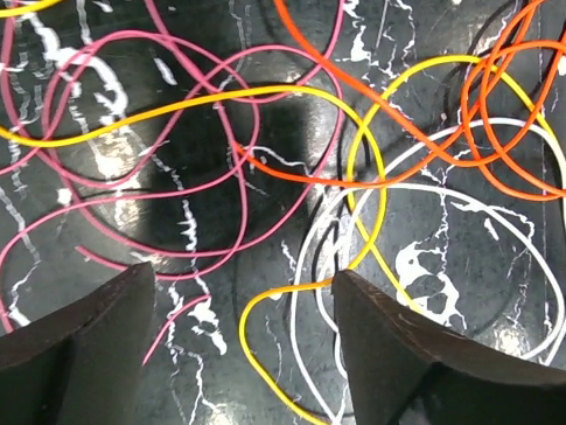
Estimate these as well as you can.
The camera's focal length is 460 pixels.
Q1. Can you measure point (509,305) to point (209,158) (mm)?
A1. roughly 143 millimetres

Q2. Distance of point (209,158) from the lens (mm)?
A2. roughly 166 millimetres

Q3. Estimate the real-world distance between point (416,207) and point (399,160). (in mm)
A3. roughly 23 millimetres

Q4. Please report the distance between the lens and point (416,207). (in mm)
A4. roughly 182 millimetres

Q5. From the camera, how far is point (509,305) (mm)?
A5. roughly 202 millimetres

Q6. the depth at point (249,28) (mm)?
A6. roughly 154 millimetres

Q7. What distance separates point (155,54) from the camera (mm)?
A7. roughly 152 millimetres

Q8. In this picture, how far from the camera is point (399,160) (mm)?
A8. roughly 169 millimetres

